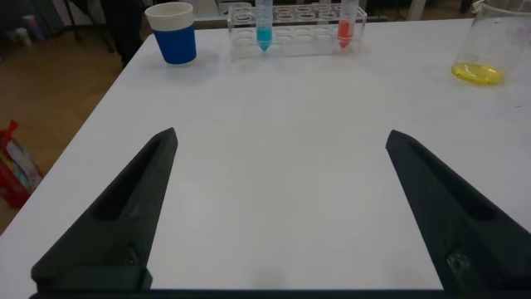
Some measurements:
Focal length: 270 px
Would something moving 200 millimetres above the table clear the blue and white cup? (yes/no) Yes
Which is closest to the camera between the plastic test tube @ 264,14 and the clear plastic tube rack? plastic test tube
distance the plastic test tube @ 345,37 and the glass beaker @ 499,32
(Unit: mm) 212
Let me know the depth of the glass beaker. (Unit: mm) 358
